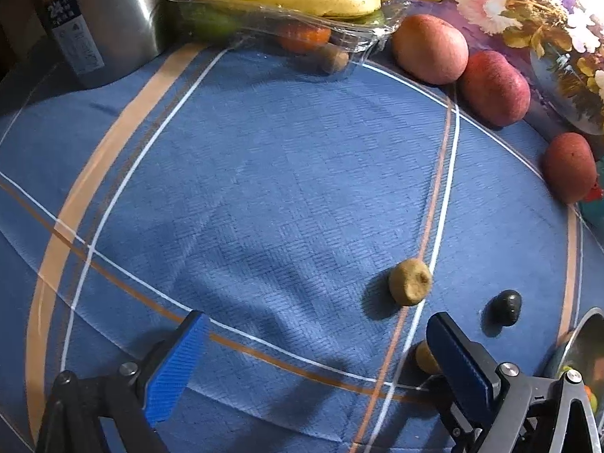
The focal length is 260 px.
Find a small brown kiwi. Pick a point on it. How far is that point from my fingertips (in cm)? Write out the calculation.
Where the fingertips would meet: at (316, 303), depth ≈ 13.1 cm
Small brown kiwi: at (410, 278), depth ≈ 13.3 cm
Forward = object depth - fingertip depth = 13.3 - 13.1 = 0.2 cm
Right of the fingertips ≈ 4.9 cm
Down from the fingertips ≈ -1.1 cm
Total distance = √(forward² + right² + down²) = √(0.2² + 4.9² + (-1.1)²) = 5.0 cm
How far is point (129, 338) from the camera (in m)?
0.114
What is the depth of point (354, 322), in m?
0.142
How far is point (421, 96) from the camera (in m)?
0.195
